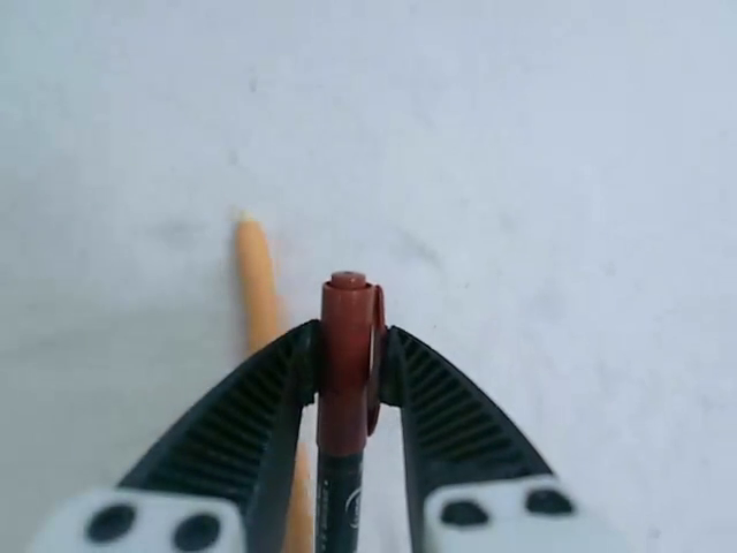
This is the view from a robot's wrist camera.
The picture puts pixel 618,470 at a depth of 19.0 centimetres.
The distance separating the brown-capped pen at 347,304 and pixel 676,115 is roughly 20.6 centimetres.
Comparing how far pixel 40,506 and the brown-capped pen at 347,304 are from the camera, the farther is pixel 40,506.
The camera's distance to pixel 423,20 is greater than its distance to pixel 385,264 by 4.1 centimetres.
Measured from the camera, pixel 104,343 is 18.6 centimetres away.
